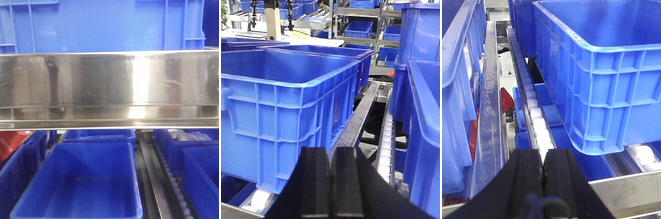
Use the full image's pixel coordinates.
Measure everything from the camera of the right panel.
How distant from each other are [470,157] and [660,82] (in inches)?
9.90

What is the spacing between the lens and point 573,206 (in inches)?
2.97

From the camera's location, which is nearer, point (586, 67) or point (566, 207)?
point (566, 207)

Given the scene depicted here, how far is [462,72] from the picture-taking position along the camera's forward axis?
10.85 inches

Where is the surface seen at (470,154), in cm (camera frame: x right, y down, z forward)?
(-9.8, 5.5, 27.3)

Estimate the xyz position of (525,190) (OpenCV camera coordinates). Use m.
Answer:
(-0.010, 0.030, 0.085)

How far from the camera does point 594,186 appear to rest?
279 millimetres

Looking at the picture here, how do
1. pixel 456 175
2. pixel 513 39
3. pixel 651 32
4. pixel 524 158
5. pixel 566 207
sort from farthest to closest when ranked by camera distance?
pixel 513 39 → pixel 651 32 → pixel 456 175 → pixel 524 158 → pixel 566 207

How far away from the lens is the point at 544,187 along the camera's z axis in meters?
0.088

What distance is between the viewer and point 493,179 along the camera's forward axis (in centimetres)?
8.6

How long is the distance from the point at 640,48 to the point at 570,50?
97 millimetres

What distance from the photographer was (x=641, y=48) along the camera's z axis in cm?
25.0

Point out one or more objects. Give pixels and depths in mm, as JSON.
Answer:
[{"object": "white rollers", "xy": [535, 119], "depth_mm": 390}]

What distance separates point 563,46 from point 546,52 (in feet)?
0.515

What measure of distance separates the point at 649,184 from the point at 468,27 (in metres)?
0.316

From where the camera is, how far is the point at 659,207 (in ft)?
1.079

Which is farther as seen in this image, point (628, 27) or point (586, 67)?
point (628, 27)

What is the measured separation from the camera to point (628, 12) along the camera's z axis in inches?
25.01
